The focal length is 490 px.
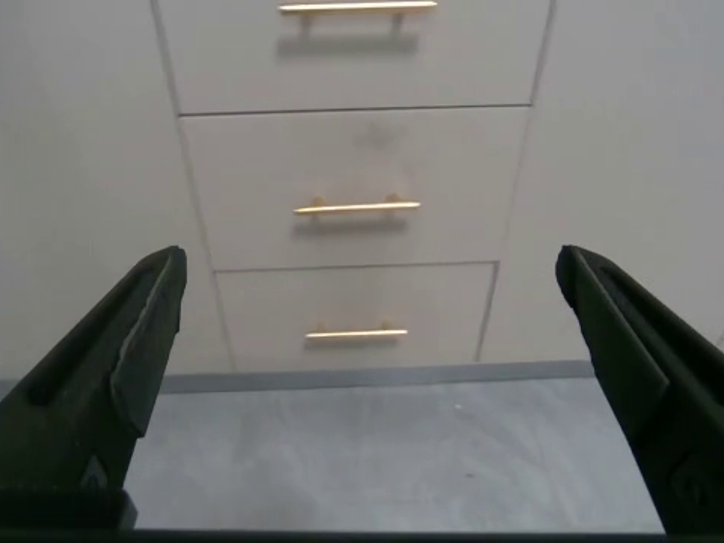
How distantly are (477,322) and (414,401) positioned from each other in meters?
0.212

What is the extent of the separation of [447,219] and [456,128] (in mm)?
118

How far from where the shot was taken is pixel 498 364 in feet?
2.616

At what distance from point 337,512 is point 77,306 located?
0.481 meters

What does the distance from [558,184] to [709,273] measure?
0.296 meters

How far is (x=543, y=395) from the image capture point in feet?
2.848

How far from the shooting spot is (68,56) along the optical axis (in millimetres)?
480

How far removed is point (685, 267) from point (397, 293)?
0.403 metres

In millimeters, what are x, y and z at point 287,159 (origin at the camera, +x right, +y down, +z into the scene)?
(-87, -128, 560)

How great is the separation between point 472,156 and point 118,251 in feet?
1.519

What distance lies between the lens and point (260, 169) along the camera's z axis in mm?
567

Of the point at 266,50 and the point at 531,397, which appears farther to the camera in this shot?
the point at 531,397

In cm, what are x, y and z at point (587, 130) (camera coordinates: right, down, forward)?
(25.2, -15.8, 56.3)

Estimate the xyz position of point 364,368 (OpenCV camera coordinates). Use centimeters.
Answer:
(0.2, 15.7, 79.3)

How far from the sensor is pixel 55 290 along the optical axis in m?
0.668

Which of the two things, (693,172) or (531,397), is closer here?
(693,172)

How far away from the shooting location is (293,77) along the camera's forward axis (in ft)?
1.655

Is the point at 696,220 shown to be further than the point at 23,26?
Yes

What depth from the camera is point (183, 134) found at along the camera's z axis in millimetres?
538

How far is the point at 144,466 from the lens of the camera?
0.772m

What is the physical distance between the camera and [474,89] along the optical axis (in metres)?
0.525
